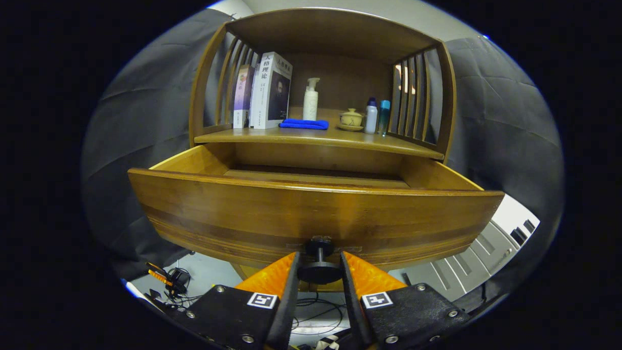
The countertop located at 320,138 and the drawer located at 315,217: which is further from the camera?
That would be the countertop.

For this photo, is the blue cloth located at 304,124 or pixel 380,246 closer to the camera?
Pixel 380,246 is in front.

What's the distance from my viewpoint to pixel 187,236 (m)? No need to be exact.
Depth: 0.15 m.

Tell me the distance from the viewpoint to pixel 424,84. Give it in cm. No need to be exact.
Estimated at 31 cm.

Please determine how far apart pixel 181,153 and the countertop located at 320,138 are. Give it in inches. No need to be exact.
Looks like 10 in.

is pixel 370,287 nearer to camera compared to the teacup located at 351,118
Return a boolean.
true

